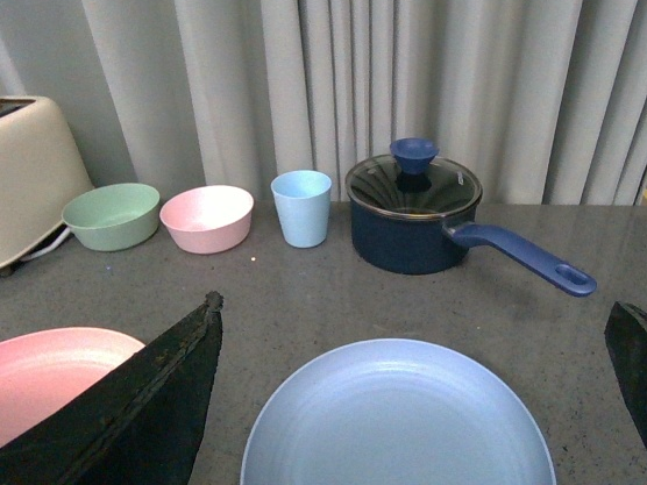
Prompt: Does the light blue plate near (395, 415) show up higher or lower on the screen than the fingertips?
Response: lower

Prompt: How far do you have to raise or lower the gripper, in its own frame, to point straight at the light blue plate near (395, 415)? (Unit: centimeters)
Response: 27 down

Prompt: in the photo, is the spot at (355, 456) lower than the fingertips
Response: yes

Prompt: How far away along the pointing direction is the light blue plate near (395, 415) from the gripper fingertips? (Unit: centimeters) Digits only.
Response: 17

